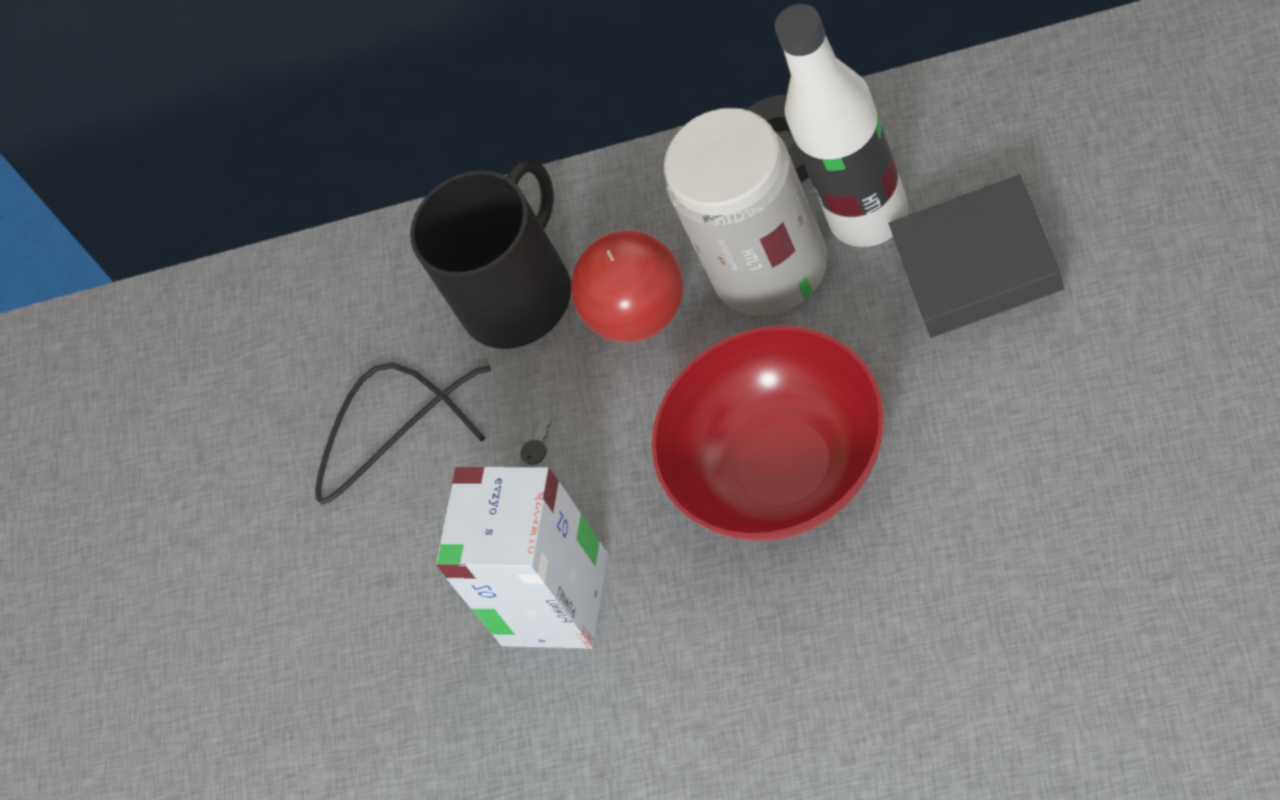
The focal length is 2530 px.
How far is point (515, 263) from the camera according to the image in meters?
1.80

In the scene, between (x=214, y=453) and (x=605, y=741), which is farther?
(x=214, y=453)

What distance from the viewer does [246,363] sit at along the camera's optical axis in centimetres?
194.1

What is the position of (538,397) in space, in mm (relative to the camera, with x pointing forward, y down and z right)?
(1850, -2, -74)

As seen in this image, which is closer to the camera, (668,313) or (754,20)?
(668,313)

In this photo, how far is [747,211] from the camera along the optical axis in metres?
1.72

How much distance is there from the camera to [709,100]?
7.770 ft

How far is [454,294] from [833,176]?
287mm

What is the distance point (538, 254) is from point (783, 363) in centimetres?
19.7

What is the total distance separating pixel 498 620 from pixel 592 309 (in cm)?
23.9

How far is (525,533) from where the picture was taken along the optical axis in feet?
5.37

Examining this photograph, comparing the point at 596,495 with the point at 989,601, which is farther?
the point at 596,495

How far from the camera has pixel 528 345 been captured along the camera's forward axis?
6.152ft

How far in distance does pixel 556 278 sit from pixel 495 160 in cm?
57.3

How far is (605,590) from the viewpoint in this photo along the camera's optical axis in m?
1.76

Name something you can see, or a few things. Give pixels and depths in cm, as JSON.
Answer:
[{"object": "jar", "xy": [745, 211], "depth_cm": 171.5}, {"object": "mug", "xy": [479, 236], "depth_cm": 189.5}]

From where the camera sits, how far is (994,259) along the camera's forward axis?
5.805 feet

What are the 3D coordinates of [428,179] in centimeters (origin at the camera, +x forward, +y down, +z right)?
(242.0, -21.1, -20.3)
